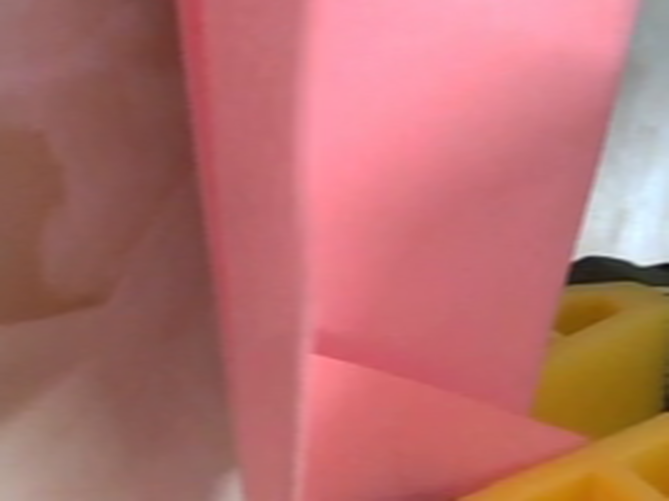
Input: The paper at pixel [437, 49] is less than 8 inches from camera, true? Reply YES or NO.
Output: YES
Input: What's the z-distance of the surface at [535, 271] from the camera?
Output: About 4.7 inches
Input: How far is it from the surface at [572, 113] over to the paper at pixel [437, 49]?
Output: About 0.8 inches
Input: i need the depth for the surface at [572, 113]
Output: About 4.6 inches
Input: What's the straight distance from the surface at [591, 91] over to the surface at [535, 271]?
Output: About 0.9 inches
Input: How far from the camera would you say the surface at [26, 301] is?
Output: About 4.2 inches
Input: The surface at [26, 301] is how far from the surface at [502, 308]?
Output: About 2.3 inches
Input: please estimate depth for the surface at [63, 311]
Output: About 4.4 inches
